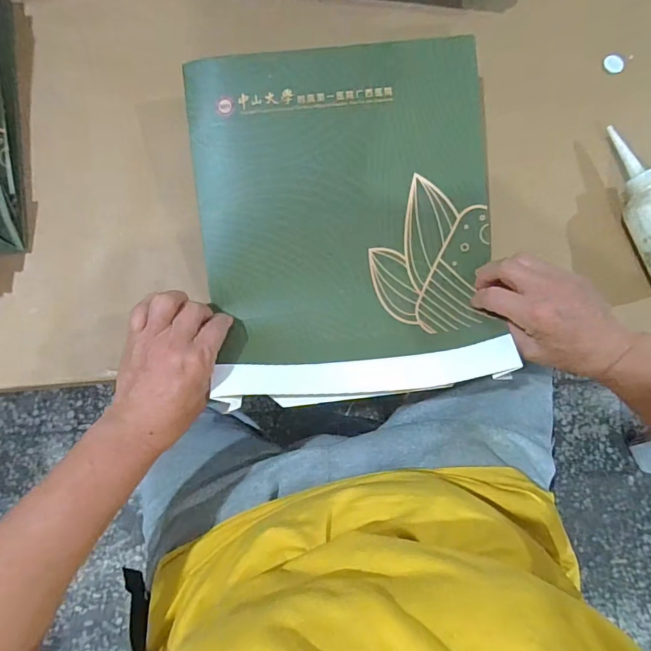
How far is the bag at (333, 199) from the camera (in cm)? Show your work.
Endpoints: (335, 46), (370, 396)
Actual size ~ 32.4 cm
Size in the image = sqrt((370 - 335)**2 + (396 - 46)**2) = 352 px
Focal length ~ 440 px
Distance from the camera = focal length * actual size / size in the image = 440 * 32.4 / 352 = 40.5 cm
